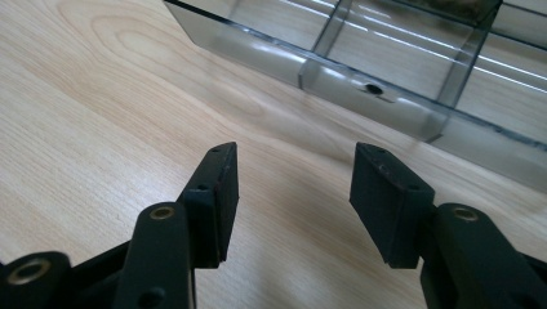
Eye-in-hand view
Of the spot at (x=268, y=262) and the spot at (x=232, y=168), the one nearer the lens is the spot at (x=232, y=168).
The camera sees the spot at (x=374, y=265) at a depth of 5 inches.
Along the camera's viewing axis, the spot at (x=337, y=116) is 5 inches out.
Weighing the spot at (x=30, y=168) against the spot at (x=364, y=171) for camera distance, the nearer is the spot at (x=364, y=171).
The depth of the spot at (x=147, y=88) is 6 inches.
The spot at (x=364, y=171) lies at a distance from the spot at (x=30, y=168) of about 7 inches.
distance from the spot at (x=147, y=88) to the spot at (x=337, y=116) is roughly 4 inches
